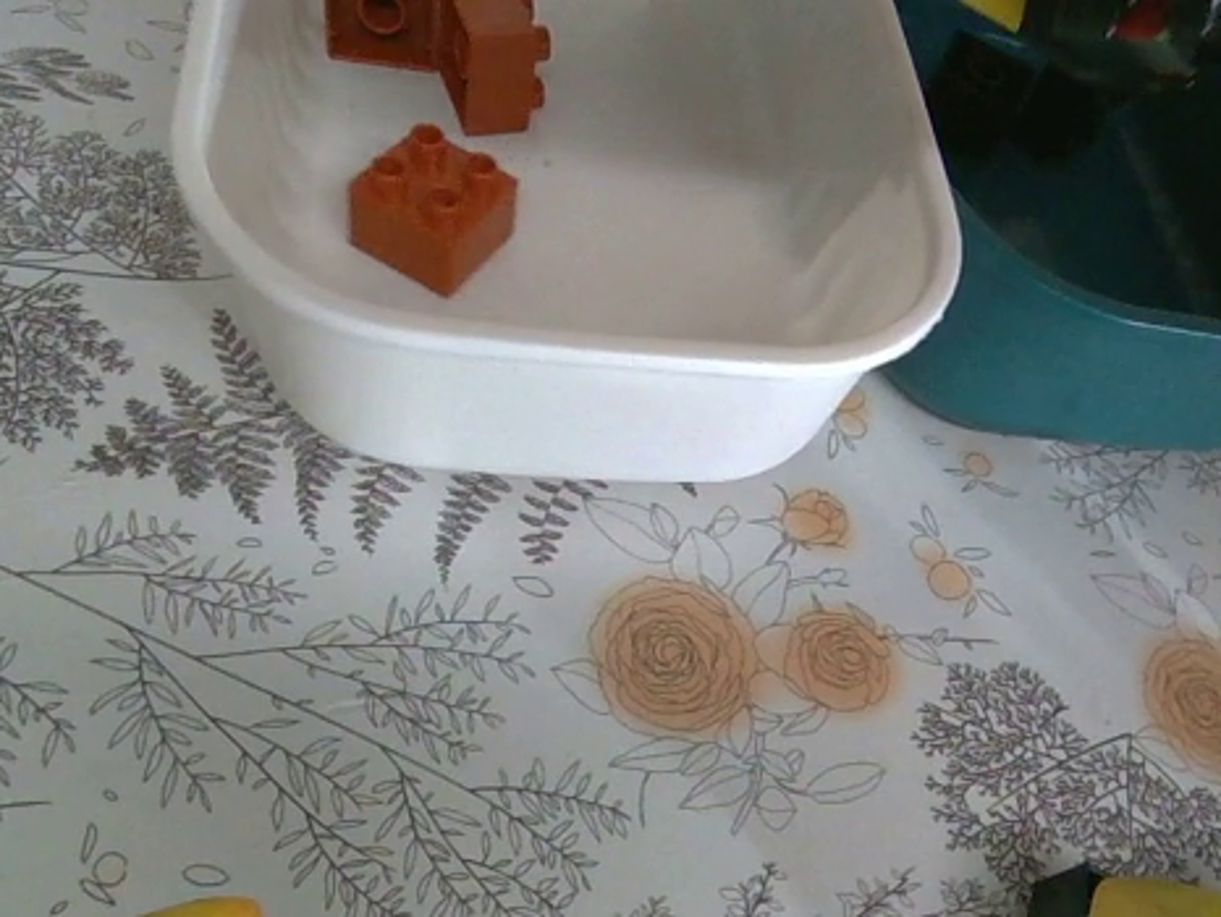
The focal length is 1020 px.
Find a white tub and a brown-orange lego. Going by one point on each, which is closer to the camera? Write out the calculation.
White tub: at (734, 239), depth ≈ 30.0 cm
Brown-orange lego: at (431, 210), depth ≈ 25.0 cm
Depths: 25.0 < 30.0
Closer to the camera: brown-orange lego
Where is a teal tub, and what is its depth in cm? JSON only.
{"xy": [1169, 284], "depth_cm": 34.9}
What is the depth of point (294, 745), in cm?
20.5
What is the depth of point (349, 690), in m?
0.213
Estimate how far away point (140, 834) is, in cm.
19.0
